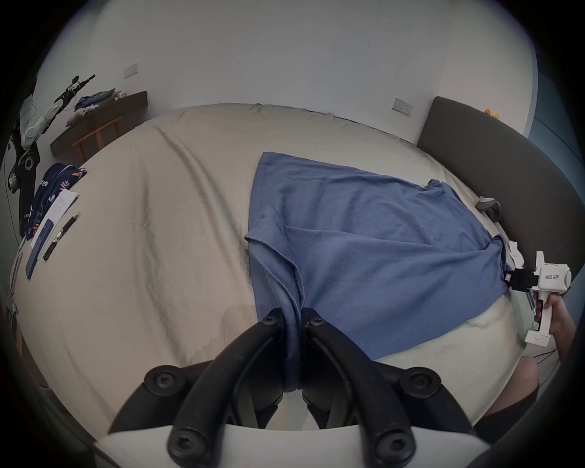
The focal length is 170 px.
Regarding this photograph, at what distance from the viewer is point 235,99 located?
93.1cm

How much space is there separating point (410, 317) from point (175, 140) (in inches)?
27.37

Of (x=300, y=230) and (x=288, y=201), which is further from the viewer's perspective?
(x=288, y=201)

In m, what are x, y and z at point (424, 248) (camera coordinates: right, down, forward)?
(0.210, 0.022, 0.225)

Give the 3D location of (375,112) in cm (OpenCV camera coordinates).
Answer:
(61.6, -90.8, 98.3)

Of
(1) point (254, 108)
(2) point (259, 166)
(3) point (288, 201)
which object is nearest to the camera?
(3) point (288, 201)

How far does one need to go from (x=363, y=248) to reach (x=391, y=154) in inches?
23.21

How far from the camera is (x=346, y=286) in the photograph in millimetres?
175

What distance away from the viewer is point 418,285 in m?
0.185

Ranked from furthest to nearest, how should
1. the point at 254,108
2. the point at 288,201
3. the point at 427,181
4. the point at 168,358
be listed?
the point at 254,108, the point at 427,181, the point at 288,201, the point at 168,358

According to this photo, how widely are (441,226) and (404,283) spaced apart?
0.221 metres

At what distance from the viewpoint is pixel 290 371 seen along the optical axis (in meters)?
0.079

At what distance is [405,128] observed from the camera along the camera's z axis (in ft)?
3.391

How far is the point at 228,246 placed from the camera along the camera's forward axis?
0.190 meters

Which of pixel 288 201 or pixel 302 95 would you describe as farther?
pixel 302 95

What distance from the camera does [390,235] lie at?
240 millimetres

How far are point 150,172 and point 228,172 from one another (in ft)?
0.624

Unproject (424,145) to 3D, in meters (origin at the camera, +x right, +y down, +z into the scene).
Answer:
(1.046, -0.707, 0.993)

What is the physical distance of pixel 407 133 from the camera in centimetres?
105.9

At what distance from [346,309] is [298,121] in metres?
0.797

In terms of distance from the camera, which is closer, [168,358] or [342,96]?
[168,358]

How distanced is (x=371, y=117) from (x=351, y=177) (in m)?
1.123

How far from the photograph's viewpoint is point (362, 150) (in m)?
0.525
